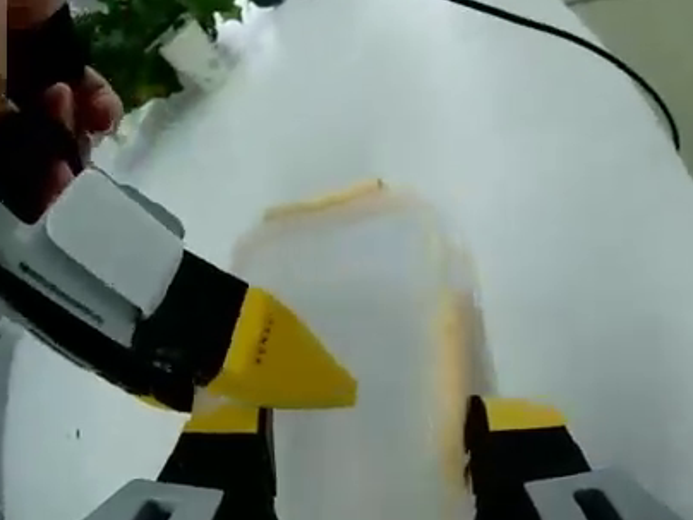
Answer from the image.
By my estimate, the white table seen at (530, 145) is 20.3 centimetres from the camera.
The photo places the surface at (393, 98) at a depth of 28.7 centimetres.
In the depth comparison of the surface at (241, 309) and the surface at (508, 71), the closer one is the surface at (241, 309).
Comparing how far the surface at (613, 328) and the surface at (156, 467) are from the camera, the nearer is the surface at (613, 328).
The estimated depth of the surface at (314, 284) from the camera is 24.0 centimetres.
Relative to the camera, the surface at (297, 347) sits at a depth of 9.6 centimetres.
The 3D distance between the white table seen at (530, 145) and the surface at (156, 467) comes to 37.5 centimetres.
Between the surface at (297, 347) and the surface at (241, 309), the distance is 1.9 centimetres.
